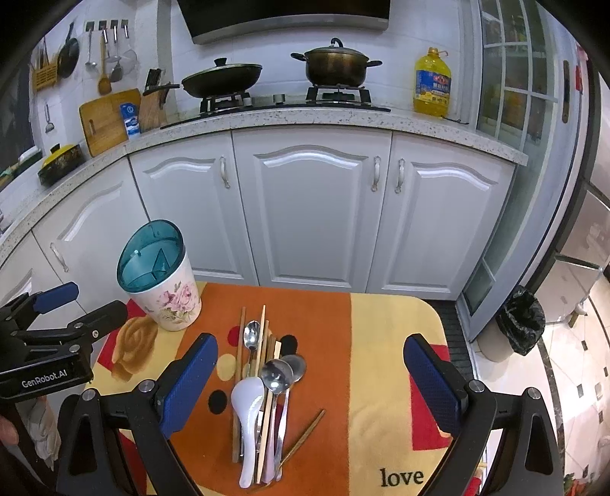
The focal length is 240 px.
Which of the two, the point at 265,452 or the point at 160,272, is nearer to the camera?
the point at 265,452

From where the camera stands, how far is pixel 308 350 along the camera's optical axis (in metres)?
0.317

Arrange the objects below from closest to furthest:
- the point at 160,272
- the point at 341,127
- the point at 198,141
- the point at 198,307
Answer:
the point at 160,272 < the point at 198,307 < the point at 341,127 < the point at 198,141

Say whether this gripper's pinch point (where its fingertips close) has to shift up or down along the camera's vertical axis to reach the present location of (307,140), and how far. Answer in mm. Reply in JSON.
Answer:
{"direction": "up", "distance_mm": 386}

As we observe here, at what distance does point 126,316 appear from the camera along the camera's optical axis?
13.4 centimetres

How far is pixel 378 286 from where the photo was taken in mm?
916

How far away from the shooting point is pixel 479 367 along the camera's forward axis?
0.726 meters

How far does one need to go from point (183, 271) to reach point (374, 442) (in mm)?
336

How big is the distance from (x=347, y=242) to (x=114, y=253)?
0.846 m

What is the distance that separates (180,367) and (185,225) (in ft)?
2.870

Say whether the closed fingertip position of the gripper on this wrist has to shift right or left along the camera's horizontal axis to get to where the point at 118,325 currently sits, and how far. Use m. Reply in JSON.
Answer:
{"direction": "left", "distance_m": 0.135}

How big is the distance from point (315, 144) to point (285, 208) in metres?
0.227

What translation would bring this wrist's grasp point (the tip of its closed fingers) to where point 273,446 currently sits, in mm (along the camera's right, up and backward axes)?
(-39, -166, -85)

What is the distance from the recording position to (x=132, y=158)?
0.611m

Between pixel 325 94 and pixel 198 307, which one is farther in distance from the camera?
pixel 325 94

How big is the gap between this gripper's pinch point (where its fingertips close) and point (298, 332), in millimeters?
218

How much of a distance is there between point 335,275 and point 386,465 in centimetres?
74.3

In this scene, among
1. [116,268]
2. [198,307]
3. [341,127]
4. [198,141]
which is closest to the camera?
[198,307]

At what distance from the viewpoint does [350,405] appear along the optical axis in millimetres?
256

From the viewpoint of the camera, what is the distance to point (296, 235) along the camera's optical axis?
2.597 feet

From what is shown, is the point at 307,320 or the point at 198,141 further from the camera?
the point at 198,141

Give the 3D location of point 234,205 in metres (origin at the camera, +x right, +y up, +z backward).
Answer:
(-0.241, 0.217, -0.734)

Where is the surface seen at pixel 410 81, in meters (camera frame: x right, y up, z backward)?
(0.483, 0.882, -0.745)

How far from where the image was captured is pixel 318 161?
1.975ft

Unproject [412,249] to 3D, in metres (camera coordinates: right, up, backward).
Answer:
(0.372, 0.076, -0.767)

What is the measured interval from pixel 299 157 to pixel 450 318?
93.3 centimetres

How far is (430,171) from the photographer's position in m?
0.566
